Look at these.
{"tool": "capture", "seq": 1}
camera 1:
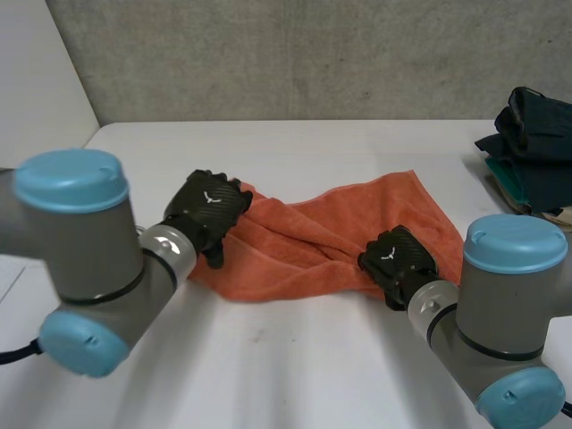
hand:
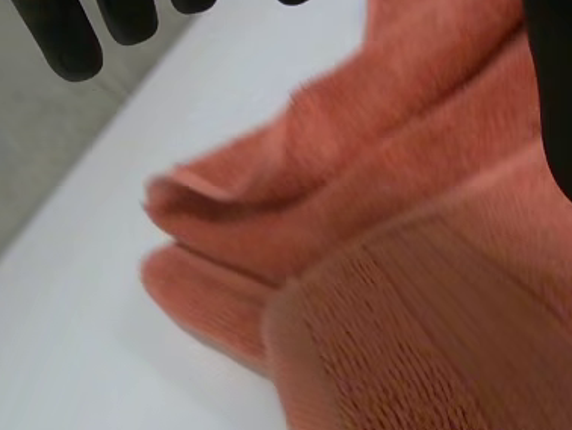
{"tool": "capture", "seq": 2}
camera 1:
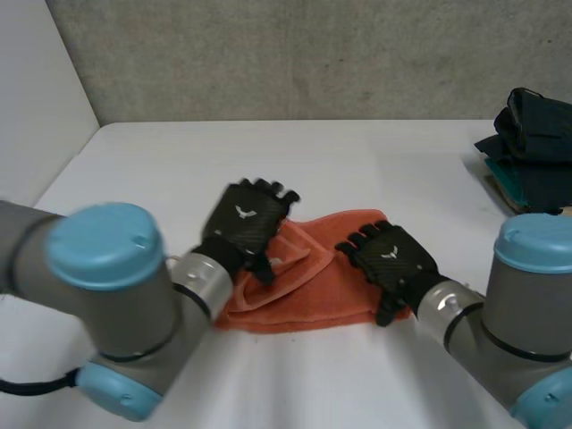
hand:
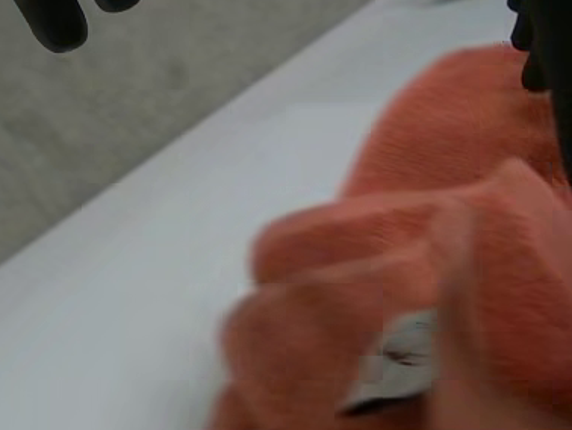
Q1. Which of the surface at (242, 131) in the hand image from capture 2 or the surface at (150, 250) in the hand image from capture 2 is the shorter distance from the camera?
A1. the surface at (150, 250) in the hand image from capture 2

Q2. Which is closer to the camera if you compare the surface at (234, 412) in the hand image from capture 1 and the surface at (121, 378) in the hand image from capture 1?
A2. the surface at (234, 412) in the hand image from capture 1

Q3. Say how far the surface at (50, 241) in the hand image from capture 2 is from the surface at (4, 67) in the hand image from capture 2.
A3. 19 cm

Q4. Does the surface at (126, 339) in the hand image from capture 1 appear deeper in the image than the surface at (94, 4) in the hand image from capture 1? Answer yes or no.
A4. no

